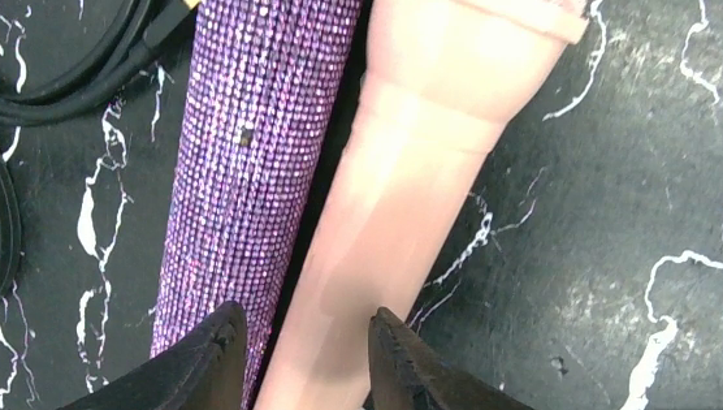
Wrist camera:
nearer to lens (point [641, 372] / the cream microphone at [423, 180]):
the cream microphone at [423, 180]
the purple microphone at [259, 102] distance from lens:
14 centimetres
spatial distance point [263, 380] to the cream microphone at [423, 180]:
9 centimetres
